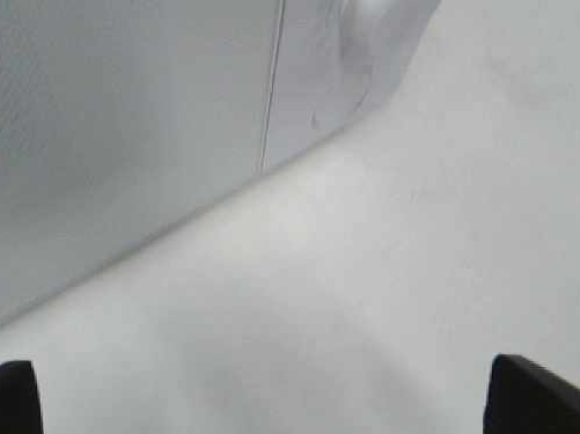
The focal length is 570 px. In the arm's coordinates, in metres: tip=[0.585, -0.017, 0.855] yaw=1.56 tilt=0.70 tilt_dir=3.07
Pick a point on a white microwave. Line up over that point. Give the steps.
White microwave: at (70, 126)
Where the gripper would land: (243, 428)
Offset right in the picture ~ -0.056 m
Offset up in the picture ~ 0.078 m
Picture right, in the arm's axes = (cos(yaw), sin(yaw)) = (cos(1.56), sin(1.56)) = (0.011, 1.000)
Picture up, in the arm's axes = (-sin(yaw), cos(yaw)) = (-1.000, 0.011)
Move = offset right * picture right + offset up * picture up = -0.056 * (0.011, 1.000) + 0.078 * (-1.000, 0.011) = (-0.079, -0.055) m
Target = tip + move = (0.585, -0.017) + (-0.079, -0.055) = (0.506, -0.072) m
Length of the move = sqrt((-0.079)**2 + (-0.055)**2) = 0.096 m
Lined up already (within 0.02 m)? 0.096 >= 0.02, so no
